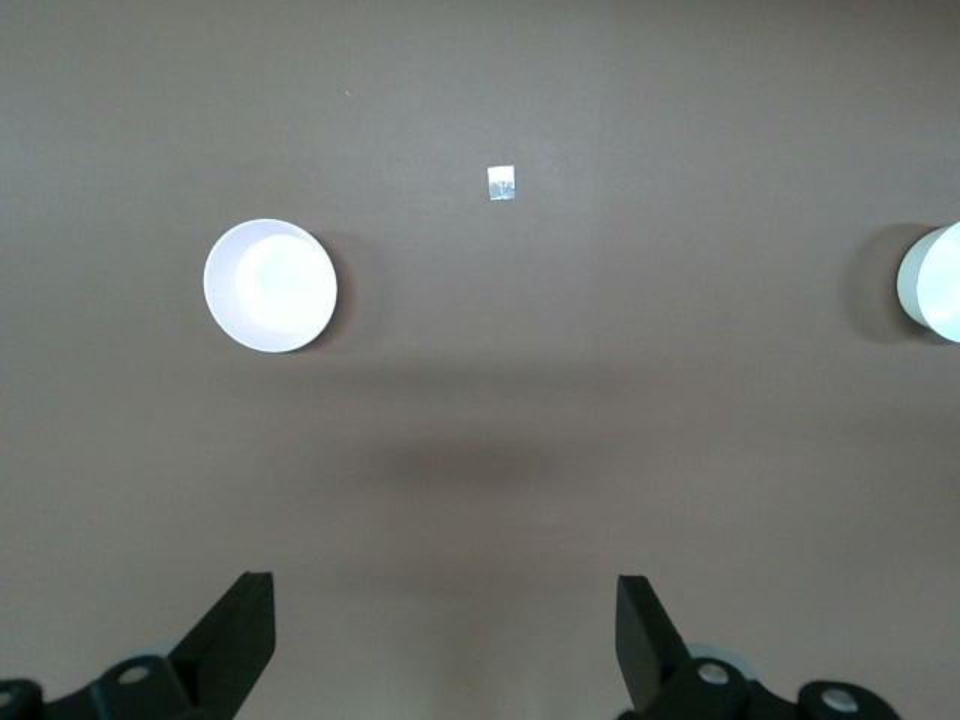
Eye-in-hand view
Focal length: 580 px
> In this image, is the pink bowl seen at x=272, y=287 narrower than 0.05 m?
Nope.
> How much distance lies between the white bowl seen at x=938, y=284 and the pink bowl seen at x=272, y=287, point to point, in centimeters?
63.3 cm.
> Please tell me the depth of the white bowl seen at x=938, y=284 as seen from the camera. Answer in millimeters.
543 mm.
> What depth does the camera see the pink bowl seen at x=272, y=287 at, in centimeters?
56.2 cm.
